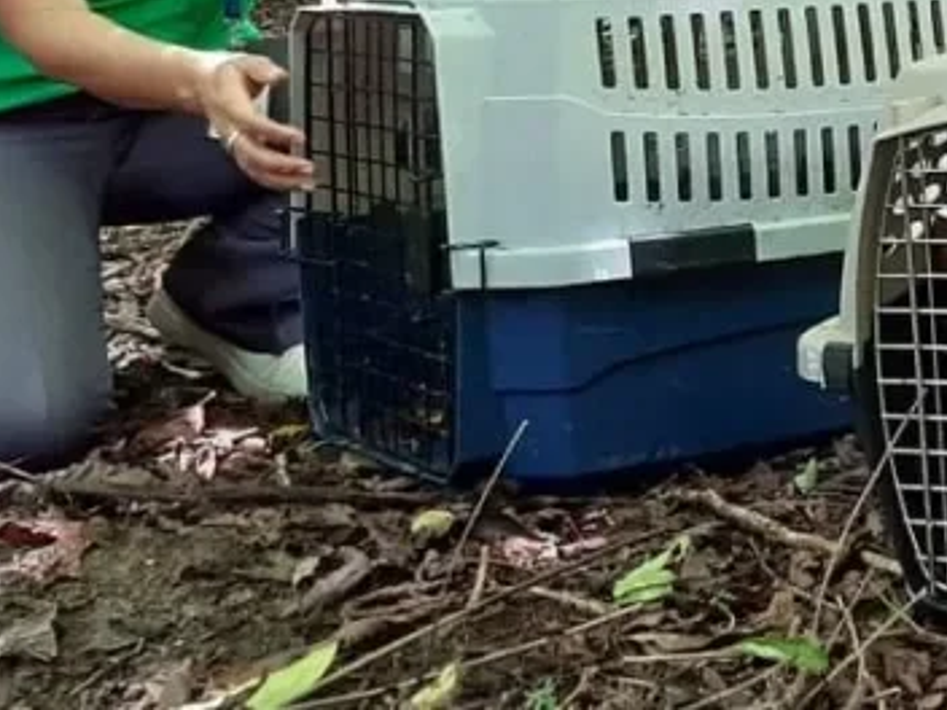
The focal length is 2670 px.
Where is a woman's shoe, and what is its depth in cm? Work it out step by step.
Position in the image: (232, 356)
Endpoints: (149, 310), (305, 393)
Size in the image = √((305 − 149)² + (393 − 310)²) = 177 px
Actual size ≈ 14.8 cm
Distance = focal length × actual size / size in the image = 2670 × 14.8 / 177 = 223.3 cm
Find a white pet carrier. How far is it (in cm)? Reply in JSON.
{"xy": [601, 192], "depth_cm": 186.2}
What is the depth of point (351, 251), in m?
1.999
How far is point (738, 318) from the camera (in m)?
1.943
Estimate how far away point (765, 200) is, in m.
1.921
